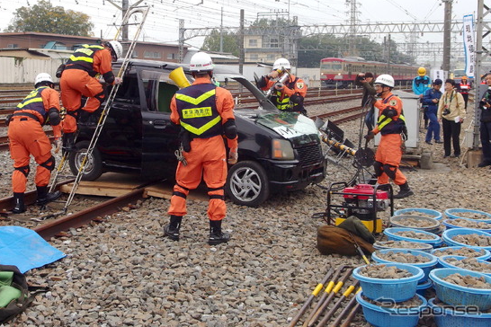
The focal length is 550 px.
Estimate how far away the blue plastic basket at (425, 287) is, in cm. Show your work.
Endpoints: (426, 279), (426, 297)
Actual span ≈ 14.0 cm
Span in the image = 297 - 279 = 18 px
Distance from the camera = focal length × actual span / span in the image = 550 × 14.0 / 18 = 427.8 cm
